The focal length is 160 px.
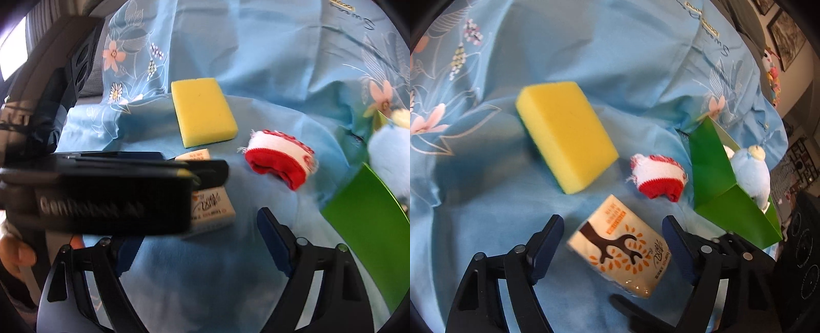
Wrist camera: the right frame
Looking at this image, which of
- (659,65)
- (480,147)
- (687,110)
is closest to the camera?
(480,147)

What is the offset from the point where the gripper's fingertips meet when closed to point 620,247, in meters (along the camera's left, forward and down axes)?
(-0.005, -0.030, 0.015)

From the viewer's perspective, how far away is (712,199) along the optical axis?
0.17m

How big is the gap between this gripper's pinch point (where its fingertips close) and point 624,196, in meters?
0.03

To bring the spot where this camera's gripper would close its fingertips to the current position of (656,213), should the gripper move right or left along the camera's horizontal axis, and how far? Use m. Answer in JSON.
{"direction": "right", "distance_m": 0.046}

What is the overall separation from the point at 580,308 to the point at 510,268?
0.216 ft

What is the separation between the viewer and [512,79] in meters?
0.15

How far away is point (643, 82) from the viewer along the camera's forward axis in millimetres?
200

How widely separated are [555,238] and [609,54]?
217mm

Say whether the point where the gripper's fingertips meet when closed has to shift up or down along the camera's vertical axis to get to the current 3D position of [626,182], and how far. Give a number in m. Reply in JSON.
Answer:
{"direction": "up", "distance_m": 0.026}

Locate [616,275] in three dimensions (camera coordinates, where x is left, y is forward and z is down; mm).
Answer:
(-2, 89, 66)

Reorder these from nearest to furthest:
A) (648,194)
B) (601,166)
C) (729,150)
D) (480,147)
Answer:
1. (480,147)
2. (601,166)
3. (648,194)
4. (729,150)

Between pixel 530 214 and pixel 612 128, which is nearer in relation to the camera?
pixel 530 214

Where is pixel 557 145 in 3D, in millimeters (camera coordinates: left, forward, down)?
(40, 107, -21)

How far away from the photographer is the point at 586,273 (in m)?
0.10

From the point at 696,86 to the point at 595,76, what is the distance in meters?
0.17

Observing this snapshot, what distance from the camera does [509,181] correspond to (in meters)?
0.11

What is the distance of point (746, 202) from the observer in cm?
14.5

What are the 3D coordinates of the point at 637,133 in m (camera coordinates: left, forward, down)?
(-0.033, 0.212, -0.057)

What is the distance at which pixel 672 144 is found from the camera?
9.12 inches

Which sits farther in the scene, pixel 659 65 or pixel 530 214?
pixel 659 65

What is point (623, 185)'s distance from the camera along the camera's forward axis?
16.5 cm

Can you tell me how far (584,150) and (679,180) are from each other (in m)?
0.11

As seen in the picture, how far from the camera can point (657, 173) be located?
153 mm

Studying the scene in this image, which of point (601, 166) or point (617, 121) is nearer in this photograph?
point (601, 166)

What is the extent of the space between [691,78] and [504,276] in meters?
0.33

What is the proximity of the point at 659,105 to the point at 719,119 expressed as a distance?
18.6 cm
